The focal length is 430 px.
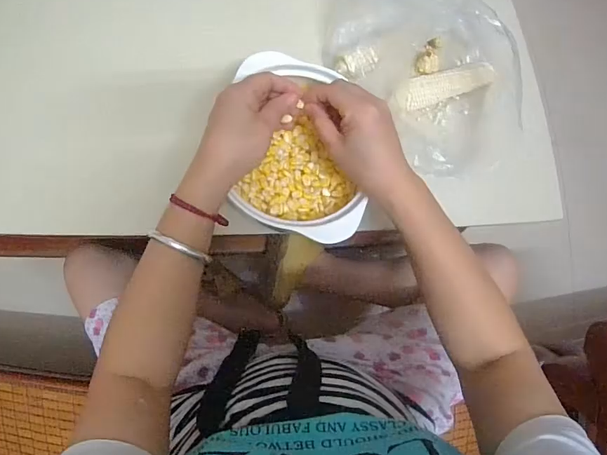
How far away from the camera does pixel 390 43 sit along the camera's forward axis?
53.3 centimetres

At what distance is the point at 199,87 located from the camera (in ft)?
1.744

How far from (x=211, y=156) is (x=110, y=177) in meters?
0.237

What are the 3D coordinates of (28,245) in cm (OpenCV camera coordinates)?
(-42.8, 3.6, 57.5)

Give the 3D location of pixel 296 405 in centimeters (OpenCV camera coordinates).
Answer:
(-0.4, 15.8, 35.9)

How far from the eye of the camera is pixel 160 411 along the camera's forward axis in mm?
324

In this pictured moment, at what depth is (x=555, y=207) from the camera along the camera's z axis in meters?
0.555

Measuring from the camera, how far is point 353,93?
37.4cm

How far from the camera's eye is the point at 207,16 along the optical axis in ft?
1.696

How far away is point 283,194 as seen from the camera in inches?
17.21

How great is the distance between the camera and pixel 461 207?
0.535 meters

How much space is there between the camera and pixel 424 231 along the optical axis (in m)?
0.367

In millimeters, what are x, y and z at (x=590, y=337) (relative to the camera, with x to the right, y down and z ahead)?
(449, 181, 549)
